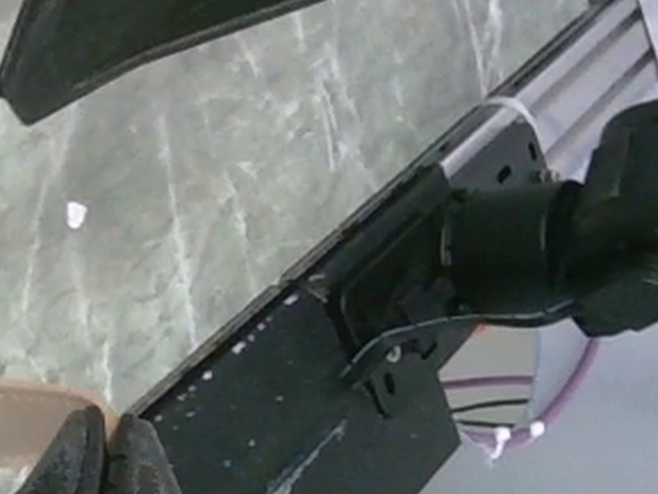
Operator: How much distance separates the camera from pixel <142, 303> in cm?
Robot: 36.7 centimeters
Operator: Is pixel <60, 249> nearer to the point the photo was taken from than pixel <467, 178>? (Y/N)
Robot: Y
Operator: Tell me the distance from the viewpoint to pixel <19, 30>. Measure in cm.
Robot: 19.5 centimeters
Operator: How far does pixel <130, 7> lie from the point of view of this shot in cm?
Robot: 20.1 centimeters
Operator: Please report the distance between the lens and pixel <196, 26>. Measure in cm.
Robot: 21.1 centimeters
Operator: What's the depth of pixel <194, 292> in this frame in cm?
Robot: 38.8 centimeters
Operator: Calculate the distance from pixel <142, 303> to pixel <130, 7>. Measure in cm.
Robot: 18.3 centimeters
